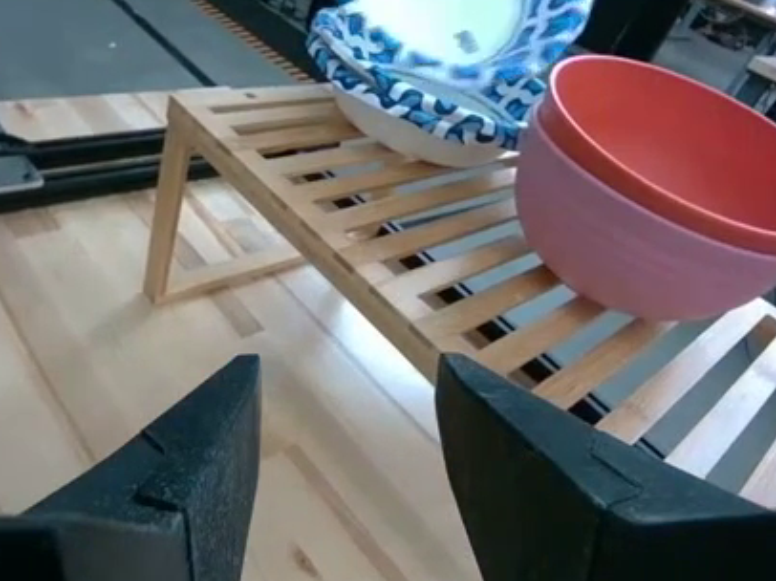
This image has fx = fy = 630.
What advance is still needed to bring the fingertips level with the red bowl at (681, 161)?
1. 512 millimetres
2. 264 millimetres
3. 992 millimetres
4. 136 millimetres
2. 264 millimetres
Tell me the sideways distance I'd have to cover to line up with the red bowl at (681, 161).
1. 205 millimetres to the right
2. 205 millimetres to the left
1. 205 millimetres to the right
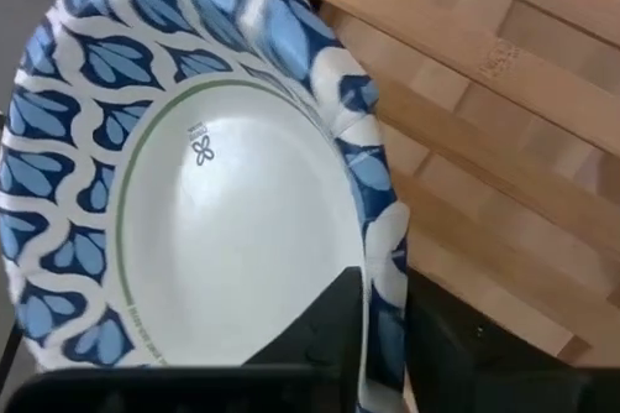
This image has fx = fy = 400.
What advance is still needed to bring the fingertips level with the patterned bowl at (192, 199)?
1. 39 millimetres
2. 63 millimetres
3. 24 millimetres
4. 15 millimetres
2. 63 millimetres
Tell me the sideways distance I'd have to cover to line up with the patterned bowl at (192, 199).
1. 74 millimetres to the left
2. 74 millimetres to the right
1. 74 millimetres to the left
